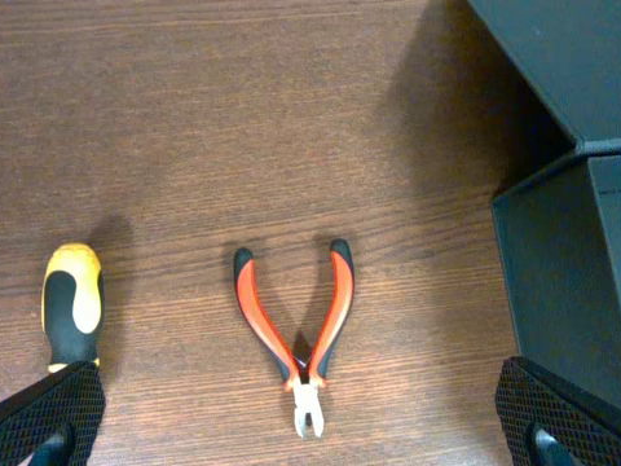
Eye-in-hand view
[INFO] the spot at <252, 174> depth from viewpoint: 0.259 metres
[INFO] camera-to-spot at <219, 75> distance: 0.270 metres
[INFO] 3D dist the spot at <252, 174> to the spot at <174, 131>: 0.057 metres
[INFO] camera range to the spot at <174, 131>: 0.262 metres
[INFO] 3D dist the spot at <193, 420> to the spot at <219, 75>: 0.210 metres
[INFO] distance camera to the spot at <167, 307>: 0.242 metres
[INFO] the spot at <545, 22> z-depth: 0.247 metres
